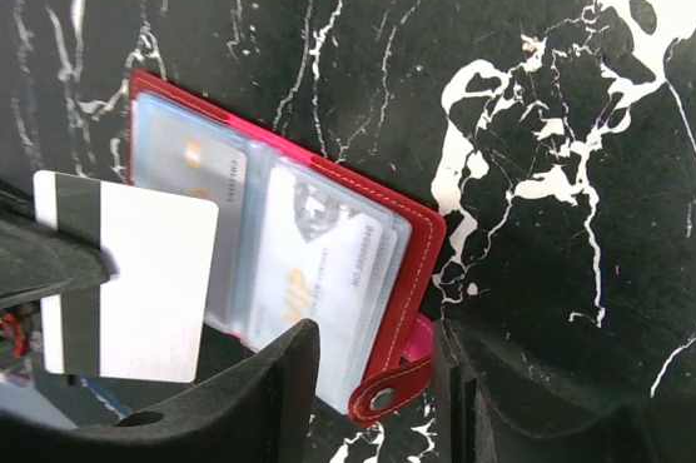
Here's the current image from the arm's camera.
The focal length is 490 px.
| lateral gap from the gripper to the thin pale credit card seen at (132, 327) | left: 9.2 cm |
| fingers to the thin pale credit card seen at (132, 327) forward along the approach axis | 1.9 cm |
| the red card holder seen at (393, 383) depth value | 16.0 cm |
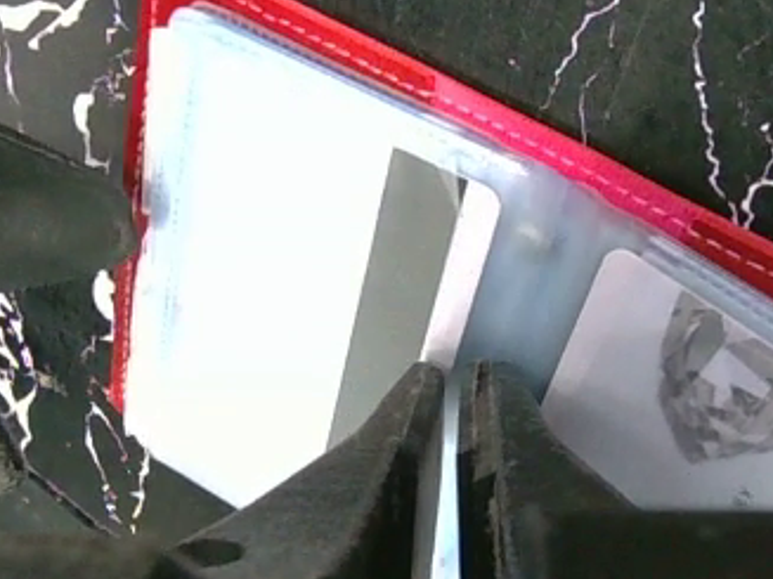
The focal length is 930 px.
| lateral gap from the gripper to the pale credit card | right: 3.3 cm |
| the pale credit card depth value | 12.7 cm |
